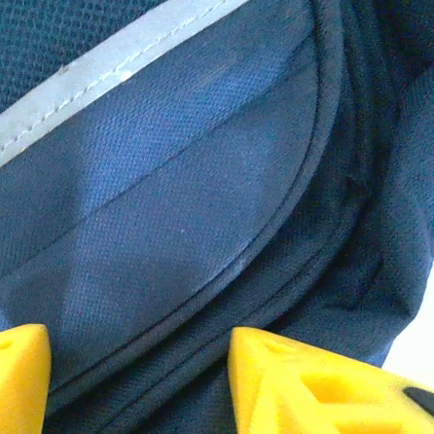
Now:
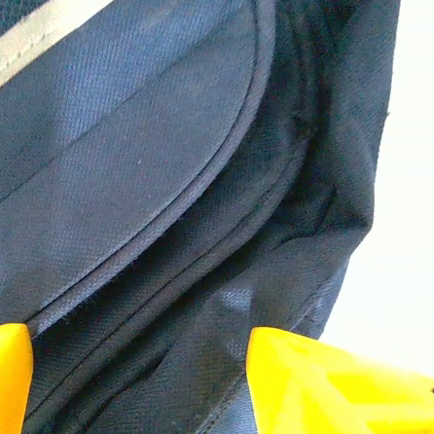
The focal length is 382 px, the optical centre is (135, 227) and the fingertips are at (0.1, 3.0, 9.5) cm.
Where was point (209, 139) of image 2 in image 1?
[260, 212]
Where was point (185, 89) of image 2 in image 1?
[236, 153]
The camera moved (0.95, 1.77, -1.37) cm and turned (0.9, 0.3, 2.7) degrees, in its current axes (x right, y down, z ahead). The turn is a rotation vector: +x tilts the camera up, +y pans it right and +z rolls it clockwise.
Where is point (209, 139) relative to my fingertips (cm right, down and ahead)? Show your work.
Same point in image 1: (260, 212)
Lens distortion: small
Without the rotation = (260, 212) rotated by (-0.9, -0.3, -2.7) degrees = (257, 212)
Disparity in y = 212 - 139 = 73 px
Pixels from centre = 212 - 227 = -15 px
Depth = (focal length * move down - pixels from centre * move ahead) / disparity = (382 * 1.77 - (-15) * (-1.37)) / 73 = (676.14 - 20.55) / 73 = 655.59 / 73 = 9.0 cm
Right of the camera = (x - centre x) * depth / focal length = (209 - 135) * 9.0 / 382 = 1.7 cm
Down from the camera = (y - centre y) * depth / focal length = (139 - 227) * 9.0 / 382 = -2.1 cm
Offset = (right, down, depth) - fingertips = (1.7, -2.1, 9.0) - (0.1, 3.0, 9.5) = (1.6, -5.1, -0.5) cm
Between the fingers? no
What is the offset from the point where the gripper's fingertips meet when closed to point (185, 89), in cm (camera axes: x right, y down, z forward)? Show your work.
Same point in image 1: (236, 153)
Lens distortion: small
Without the rotation = (236, 153) rotated by (-0.9, -0.3, -2.7) degrees = (230, 155)
Disparity in y = 155 - 89 = 66 px
Pixels from centre = 155 - 227 = -72 px
Depth = (focal length * move down - pixels from centre * move ahead) / disparity = (382 * 1.77 - (-72) * (-1.37)) / 66 = (676.14 - 98.64) / 66 = 577.5 / 66 = 8.8 cm
Right of the camera = (x - centre x) * depth / focal length = (185 - 135) * 8.8 / 382 = 1.2 cm
Down from the camera = (y - centre y) * depth / focal length = (89 - 227) * 8.8 / 382 = -3.2 cm
Offset = (right, down, depth) - fingertips = (1.2, -3.2, 8.8) - (0.1, 3.0, 9.5) = (1.1, -6.2, -0.7) cm
Between the fingers? no
